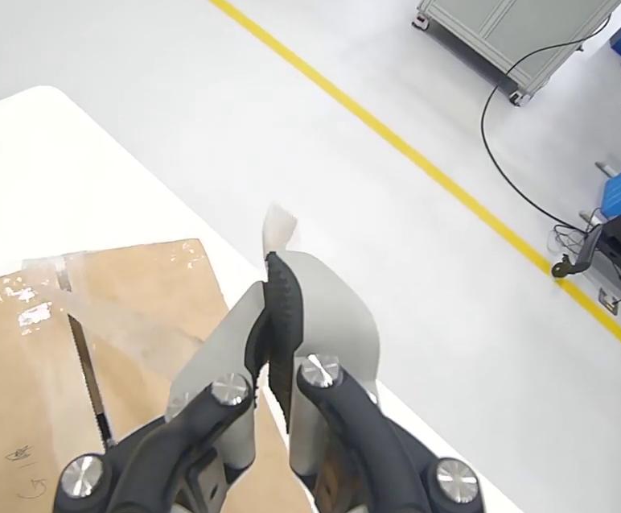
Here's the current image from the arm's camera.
farther object (the point at x=405, y=10 | the point at x=13, y=211) = the point at x=405, y=10
farther object (the point at x=78, y=194 | the point at x=478, y=68) = the point at x=478, y=68
farther object (the point at x=294, y=2 | the point at x=349, y=231) = the point at x=294, y=2
depth of the point at x=494, y=277 = 169 cm
